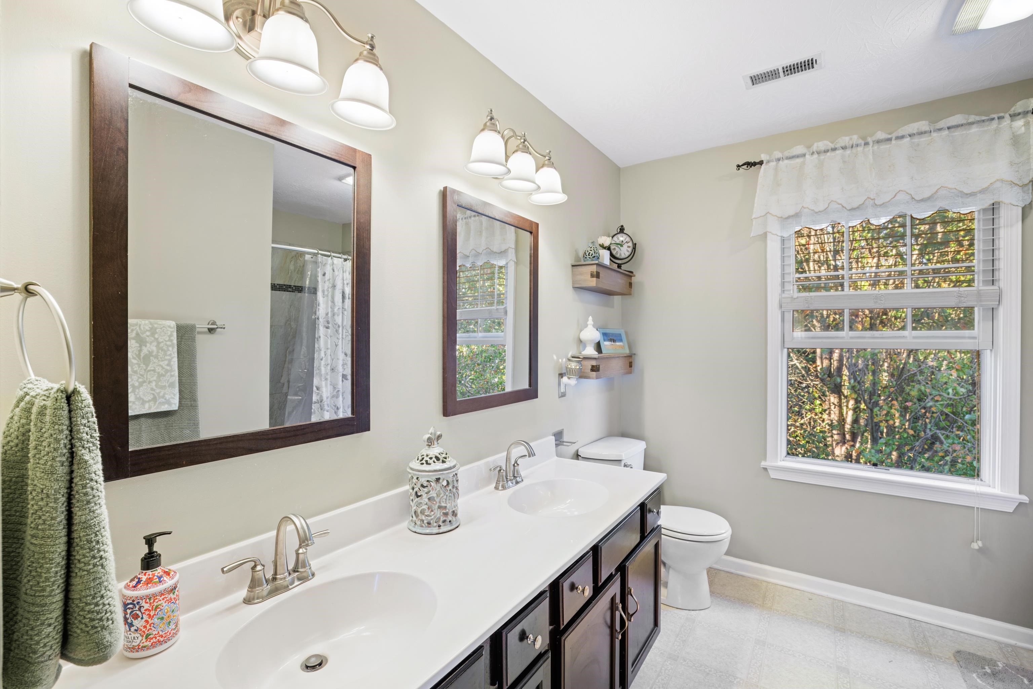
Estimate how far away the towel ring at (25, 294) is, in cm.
57.9
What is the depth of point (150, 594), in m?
0.89
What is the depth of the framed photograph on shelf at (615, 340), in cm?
286.5
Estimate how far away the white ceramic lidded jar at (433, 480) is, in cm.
142.4
